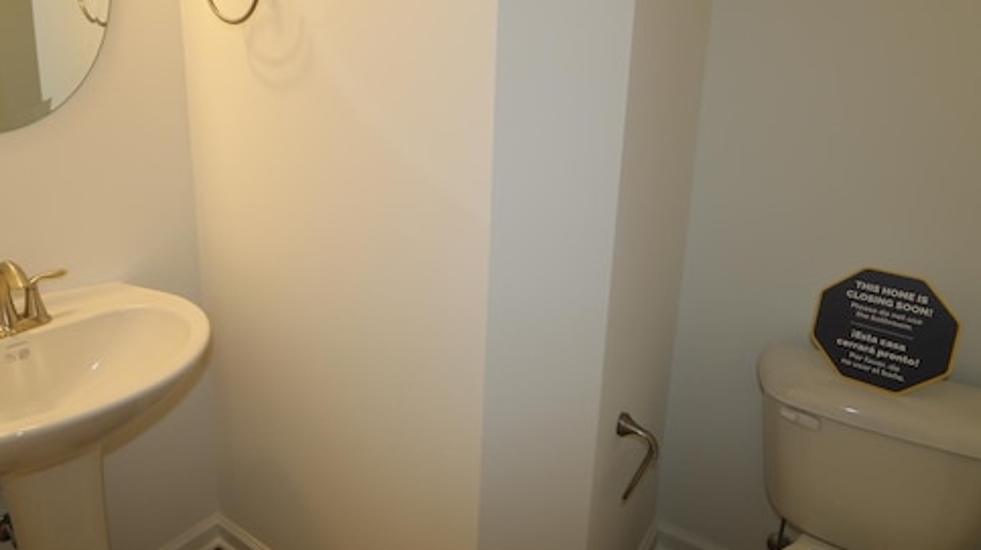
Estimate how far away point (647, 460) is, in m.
1.233
